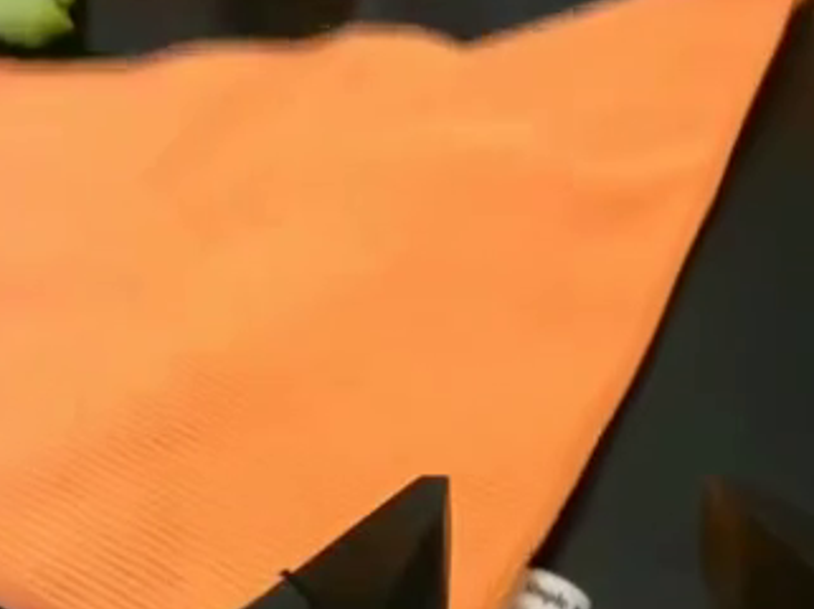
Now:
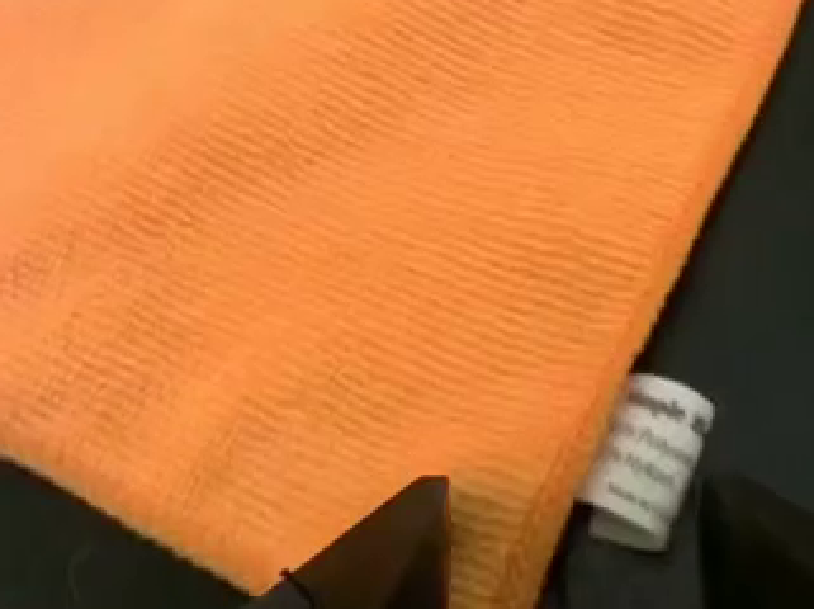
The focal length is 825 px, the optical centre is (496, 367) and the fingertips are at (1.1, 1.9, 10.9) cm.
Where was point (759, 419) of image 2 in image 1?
out of view
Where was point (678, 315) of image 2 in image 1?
[570, 527]
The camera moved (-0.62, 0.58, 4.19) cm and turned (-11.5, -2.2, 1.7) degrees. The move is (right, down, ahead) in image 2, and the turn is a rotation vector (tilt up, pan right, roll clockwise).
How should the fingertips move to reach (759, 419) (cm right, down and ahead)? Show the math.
In image 1: out of view, so can't triangulate
Estimated depth: about 11.7 cm
Right of the camera = (x - centre x) * depth / focal length = (759 - 496) * 11.7 / 825 = 3.7 cm
Down from the camera = (y - centre y) * depth / focal length = (419 - 367) * 11.7 / 825 = 0.7 cm
Offset = (right, down, depth) - fingertips = (3.7, 0.7, 11.7) - (1.1, 1.9, 10.9) = (2.6, -1.2, 0.8) cm
Between the fingers? maybe
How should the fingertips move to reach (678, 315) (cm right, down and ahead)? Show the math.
In image 1: (570, 527)
Lens distortion: small
Without the rotation = (570, 527) rotated by (11.5, 2.2, -1.7) degrees = (603, 357)
Disparity in x = 603 - 678 = -75 px
Pixels from centre = 603 - 496 = 107 px
Depth = (focal length * move right - pixels from centre * move ahead) / disparity = (825 * (-0.62) - 107 * 4.19) / (-75) = (-511.5 - 448.33) / (-75) = -959.83 / (-75) = 12.8 cm
Right of the camera = (x - centre x) * depth / focal length = (678 - 496) * 12.8 / 825 = 2.8 cm
Down from the camera = (y - centre y) * depth / focal length = (315 - 367) * 12.8 / 825 = -0.8 cm
Offset = (right, down, depth) - fingertips = (2.8, -0.8, 12.8) - (1.1, 1.9, 10.9) = (1.7, -2.7, 1.9) cm
Between the fingers? no
